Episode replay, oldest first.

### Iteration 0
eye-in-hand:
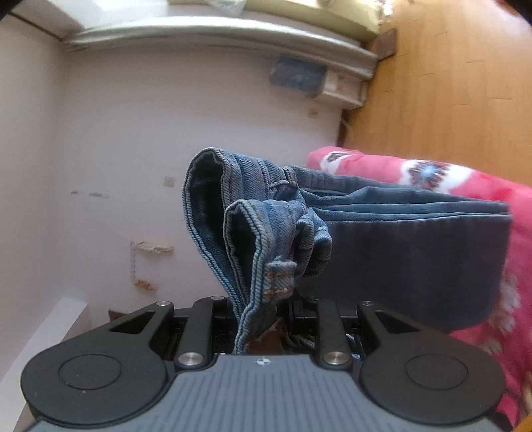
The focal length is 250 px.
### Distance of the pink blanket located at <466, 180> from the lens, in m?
0.42 m


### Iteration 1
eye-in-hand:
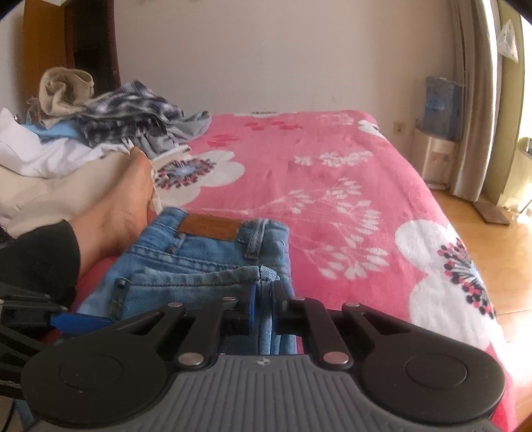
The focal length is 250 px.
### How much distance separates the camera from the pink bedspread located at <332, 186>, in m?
0.37 m

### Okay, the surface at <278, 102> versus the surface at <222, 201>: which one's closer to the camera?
the surface at <222, 201>

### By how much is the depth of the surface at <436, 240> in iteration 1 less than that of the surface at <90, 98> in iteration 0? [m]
1.32 m

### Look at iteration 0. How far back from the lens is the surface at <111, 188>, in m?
1.89 m


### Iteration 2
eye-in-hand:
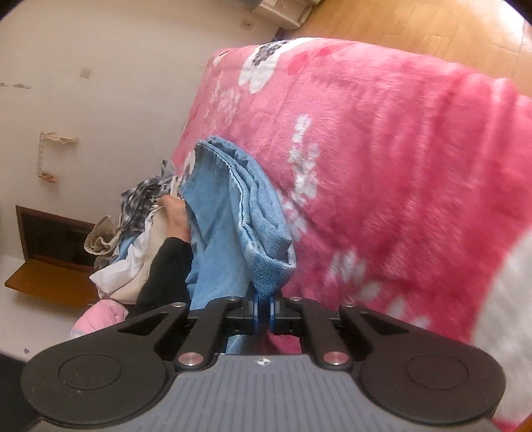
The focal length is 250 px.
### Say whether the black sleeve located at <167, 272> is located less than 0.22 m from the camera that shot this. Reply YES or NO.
NO

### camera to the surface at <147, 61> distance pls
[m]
1.45 m

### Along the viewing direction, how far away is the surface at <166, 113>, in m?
1.78 m

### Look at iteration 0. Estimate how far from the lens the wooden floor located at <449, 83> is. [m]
0.84 m

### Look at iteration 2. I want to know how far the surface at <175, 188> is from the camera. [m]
0.83 m


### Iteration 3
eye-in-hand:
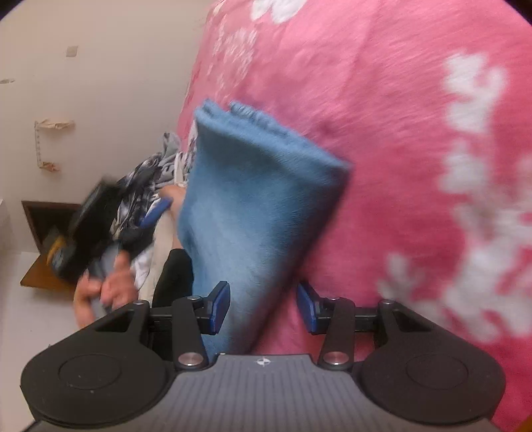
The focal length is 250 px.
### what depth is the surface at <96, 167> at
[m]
1.80 m

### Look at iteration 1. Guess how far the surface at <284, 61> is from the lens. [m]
1.39 m


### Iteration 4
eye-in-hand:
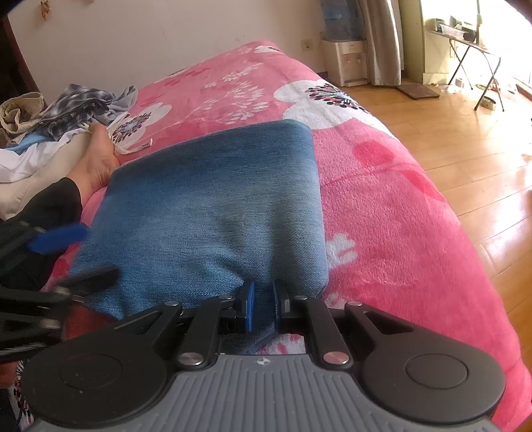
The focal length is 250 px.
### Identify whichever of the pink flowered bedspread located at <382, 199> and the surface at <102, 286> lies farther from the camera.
the pink flowered bedspread located at <382, 199>

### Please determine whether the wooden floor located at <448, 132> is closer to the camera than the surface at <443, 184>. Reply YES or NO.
NO

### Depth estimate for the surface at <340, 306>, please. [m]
0.15 m

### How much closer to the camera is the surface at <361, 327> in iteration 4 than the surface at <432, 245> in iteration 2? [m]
0.05 m


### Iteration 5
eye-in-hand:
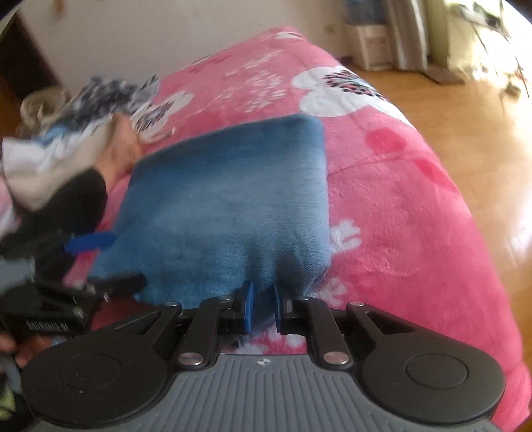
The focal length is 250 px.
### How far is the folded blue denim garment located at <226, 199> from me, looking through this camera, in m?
0.19 m

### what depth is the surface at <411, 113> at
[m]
0.98 m

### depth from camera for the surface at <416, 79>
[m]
1.14 m

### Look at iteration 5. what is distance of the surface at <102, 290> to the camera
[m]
0.16 m

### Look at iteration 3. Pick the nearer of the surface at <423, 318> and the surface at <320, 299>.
the surface at <423, 318>

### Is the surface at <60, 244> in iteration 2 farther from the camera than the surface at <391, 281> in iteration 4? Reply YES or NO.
YES

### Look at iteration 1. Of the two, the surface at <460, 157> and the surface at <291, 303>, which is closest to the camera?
the surface at <291, 303>

